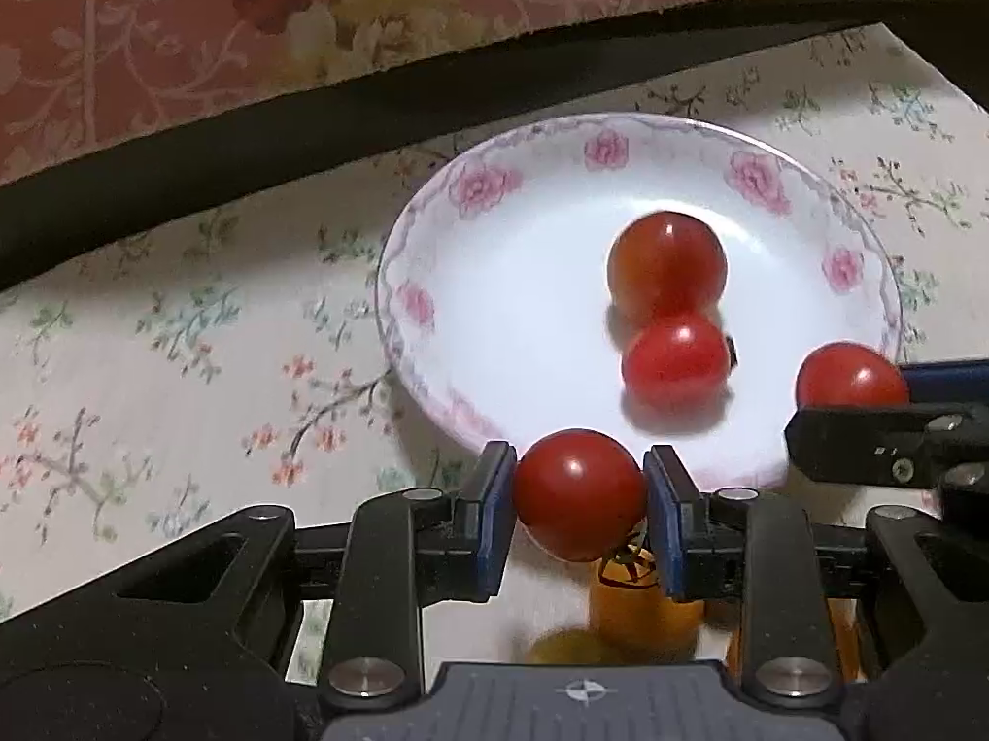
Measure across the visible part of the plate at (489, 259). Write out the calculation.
Actual size ≈ 18.3 cm
Edge pixels: (380, 254), (902, 335)
Apparent size = √((902 - 380)² + (335 - 254)²) = 528 px
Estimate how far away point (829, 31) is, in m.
0.38
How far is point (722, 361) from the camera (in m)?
0.23
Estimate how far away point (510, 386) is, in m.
0.24
